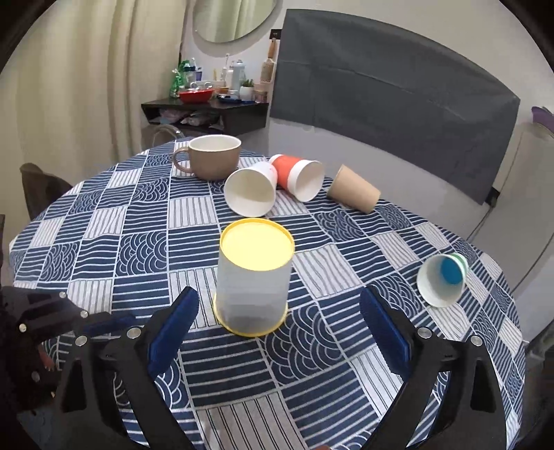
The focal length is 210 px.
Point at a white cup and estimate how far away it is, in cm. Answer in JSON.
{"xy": [251, 189], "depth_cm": 30.6}
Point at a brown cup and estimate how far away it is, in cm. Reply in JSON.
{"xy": [353, 194], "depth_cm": 35.2}
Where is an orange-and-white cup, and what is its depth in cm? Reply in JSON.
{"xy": [300, 175], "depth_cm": 32.8}
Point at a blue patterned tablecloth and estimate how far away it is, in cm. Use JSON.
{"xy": [114, 249], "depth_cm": 22.1}
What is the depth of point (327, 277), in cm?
24.8
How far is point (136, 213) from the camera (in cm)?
28.0
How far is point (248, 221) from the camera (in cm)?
16.6
